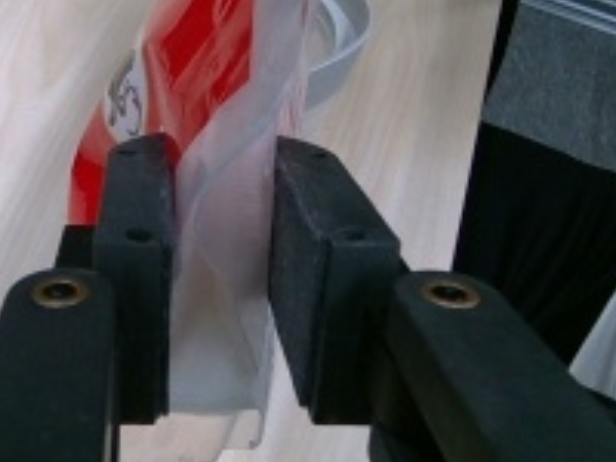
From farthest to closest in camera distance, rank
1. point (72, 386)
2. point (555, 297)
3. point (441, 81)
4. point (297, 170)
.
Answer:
point (555, 297) → point (441, 81) → point (297, 170) → point (72, 386)

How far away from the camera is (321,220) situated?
90mm

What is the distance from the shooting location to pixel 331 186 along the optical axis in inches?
3.95

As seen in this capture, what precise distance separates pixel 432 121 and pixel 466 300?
34.1 centimetres

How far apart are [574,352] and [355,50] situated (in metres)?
0.27

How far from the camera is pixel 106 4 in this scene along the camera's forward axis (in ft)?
1.27

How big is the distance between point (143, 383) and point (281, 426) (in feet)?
0.81

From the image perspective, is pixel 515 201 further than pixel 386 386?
Yes

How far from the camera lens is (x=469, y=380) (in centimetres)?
6.8

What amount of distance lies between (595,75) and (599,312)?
0.94 metres

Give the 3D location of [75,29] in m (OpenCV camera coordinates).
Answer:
(-0.137, -0.120, 0.375)

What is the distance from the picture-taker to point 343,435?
329 mm

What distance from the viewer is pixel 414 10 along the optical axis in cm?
44.2

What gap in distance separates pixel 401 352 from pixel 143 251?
32mm

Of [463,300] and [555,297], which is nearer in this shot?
[463,300]

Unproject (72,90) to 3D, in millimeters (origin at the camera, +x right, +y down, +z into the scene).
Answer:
(-133, -80, 360)

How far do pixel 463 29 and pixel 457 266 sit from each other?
0.497ft

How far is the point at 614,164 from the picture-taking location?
1.22 metres

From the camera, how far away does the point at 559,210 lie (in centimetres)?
50.0

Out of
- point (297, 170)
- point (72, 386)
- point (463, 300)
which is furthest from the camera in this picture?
point (297, 170)

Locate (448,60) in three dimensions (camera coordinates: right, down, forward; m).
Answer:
(0.084, -0.106, 0.432)

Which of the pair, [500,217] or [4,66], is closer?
[4,66]

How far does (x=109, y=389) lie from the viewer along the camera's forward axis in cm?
6.2
